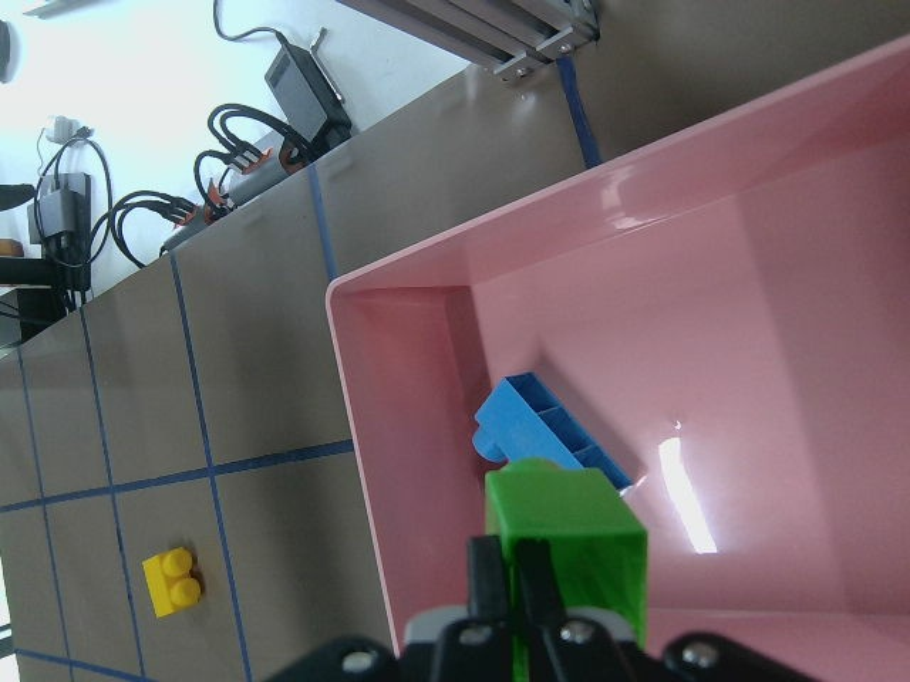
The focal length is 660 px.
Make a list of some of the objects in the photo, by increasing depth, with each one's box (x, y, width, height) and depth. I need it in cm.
1. pink plastic bin: [328, 38, 582, 643], 35.5 cm
2. blue toy block: [472, 372, 161, 118], 40.0 cm
3. black power adapter: [264, 43, 87, 113], 63.4 cm
4. yellow toy block: [142, 547, 60, 71], 70.0 cm

